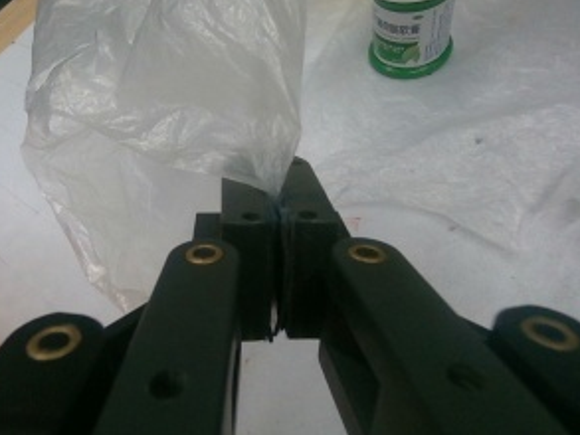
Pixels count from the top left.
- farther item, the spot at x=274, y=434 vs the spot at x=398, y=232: the spot at x=398, y=232
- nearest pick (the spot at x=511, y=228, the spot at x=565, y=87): the spot at x=511, y=228
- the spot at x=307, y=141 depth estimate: 207 millimeters
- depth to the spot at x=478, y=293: 161 millimeters
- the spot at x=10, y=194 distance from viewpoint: 228 millimeters
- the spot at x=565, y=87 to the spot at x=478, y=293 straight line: 103 millimeters
